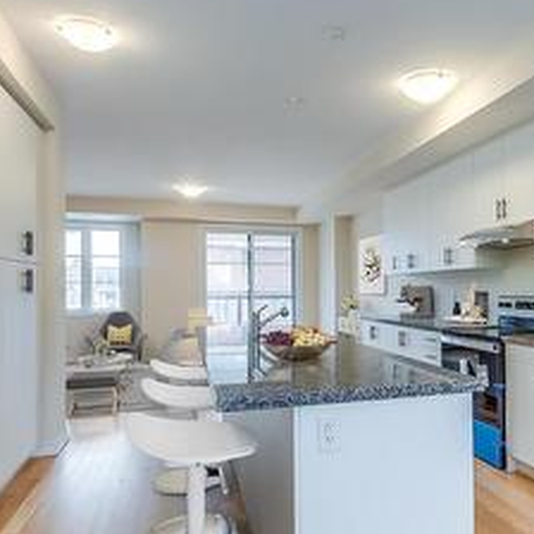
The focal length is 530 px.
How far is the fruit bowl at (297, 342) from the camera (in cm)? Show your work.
Opposite edges: (260, 343), (335, 343)
True size ≈ 33.1 cm
Size in pixels = 335 - 260 = 75 px
Depth = focal length · true size / size in pixels = 530 · 33.1 / 75 = 233.9 cm
